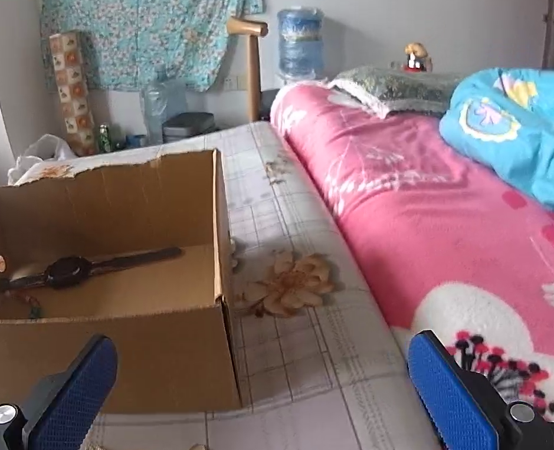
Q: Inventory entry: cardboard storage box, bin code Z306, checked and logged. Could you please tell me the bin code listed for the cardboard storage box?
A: The bin code is Z306.
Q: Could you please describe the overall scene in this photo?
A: This is an indoor room with an open cardboard box holding a dark watch, resting on a pale checked surface with a flower pattern. To the right is a pink patterned blanket with a pillow and a bright blue bundle of fabric on it. In the background there are a large blue water jug and a teal patterned cloth hanging by the wall.
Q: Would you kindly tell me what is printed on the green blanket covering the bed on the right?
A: The blanket is actually pink, with floral prints.
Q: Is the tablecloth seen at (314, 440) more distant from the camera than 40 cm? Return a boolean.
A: false
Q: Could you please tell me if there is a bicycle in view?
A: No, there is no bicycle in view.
